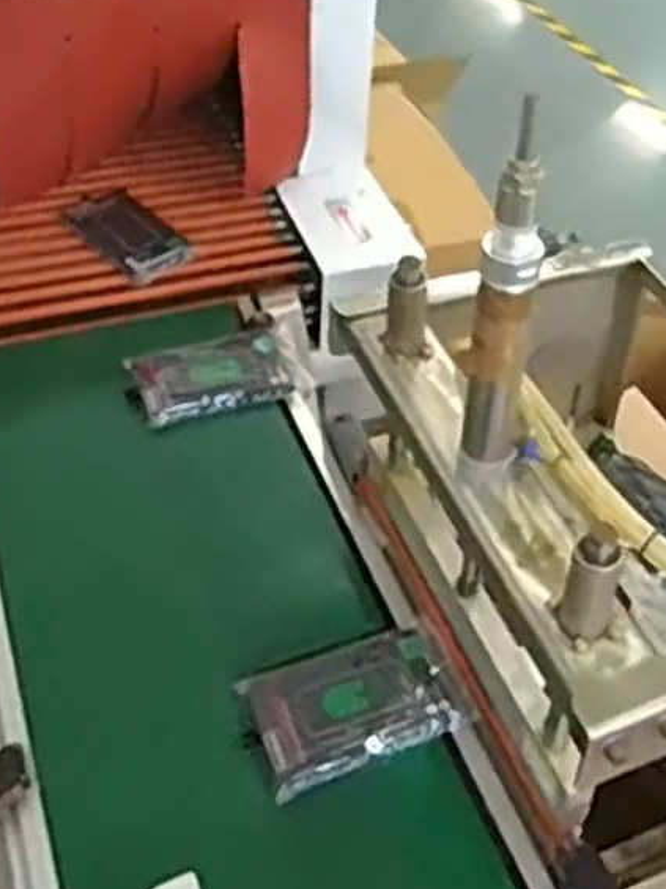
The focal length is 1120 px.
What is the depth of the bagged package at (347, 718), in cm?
81.9
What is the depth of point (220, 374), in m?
1.057
